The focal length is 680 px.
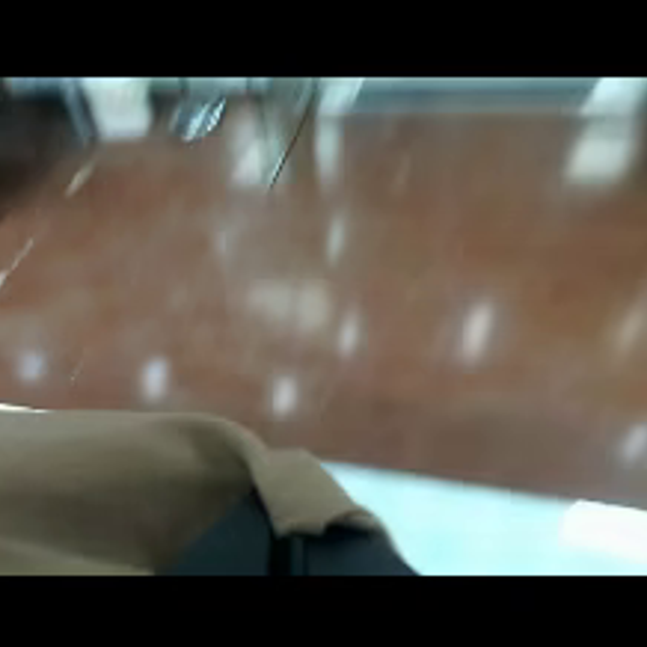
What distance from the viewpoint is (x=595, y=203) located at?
1.10 m

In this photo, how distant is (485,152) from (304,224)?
0.35 m

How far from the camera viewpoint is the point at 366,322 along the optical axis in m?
0.95

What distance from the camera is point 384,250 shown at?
107.1 cm

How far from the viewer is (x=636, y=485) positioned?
2.381ft

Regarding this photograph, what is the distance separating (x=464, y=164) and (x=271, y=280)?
42.2cm

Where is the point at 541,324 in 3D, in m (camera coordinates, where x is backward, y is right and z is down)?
(-0.909, 0.283, 0.003)

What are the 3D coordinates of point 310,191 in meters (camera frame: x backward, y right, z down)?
(-1.218, -0.024, -0.233)

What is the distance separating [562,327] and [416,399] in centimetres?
22.2

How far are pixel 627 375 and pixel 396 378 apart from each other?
0.27m

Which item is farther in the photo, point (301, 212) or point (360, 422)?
point (301, 212)

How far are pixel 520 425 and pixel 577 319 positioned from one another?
20.2 cm

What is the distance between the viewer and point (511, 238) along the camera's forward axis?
1.06 meters

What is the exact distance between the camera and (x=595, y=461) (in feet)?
2.46

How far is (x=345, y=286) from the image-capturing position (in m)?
1.02

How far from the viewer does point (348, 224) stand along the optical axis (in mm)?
1136

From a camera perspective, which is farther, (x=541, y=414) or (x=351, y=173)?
(x=351, y=173)

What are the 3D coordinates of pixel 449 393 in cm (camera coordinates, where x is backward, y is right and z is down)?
(-83.7, 15.3, 8.5)

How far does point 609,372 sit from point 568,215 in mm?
338

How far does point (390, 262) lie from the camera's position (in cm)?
104.6
